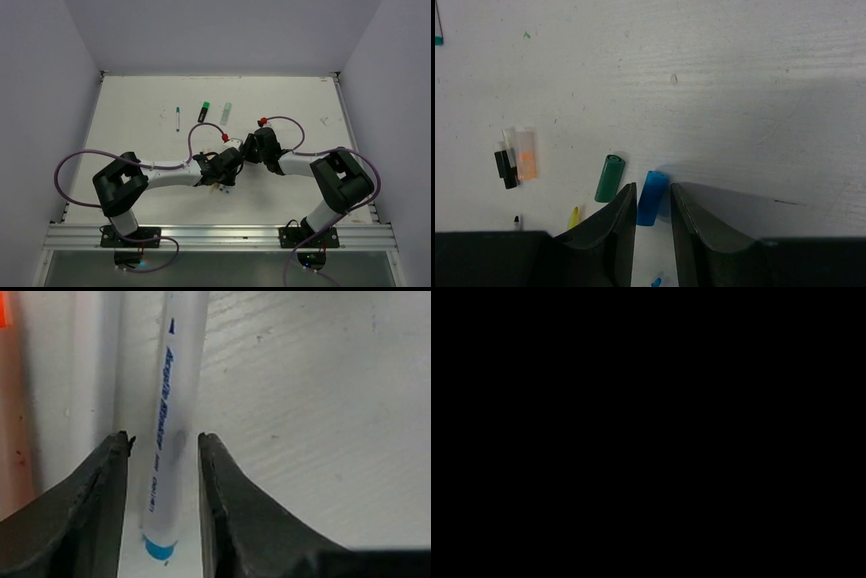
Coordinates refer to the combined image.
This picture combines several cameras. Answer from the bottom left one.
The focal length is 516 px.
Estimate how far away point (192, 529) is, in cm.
18.3
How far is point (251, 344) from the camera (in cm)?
17.2
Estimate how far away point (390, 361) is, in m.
0.185
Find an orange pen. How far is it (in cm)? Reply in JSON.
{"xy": [0, 368], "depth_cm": 14.7}
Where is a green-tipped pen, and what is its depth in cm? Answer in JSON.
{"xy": [95, 343], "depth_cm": 15.7}
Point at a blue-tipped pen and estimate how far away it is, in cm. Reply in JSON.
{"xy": [174, 368], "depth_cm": 16.3}
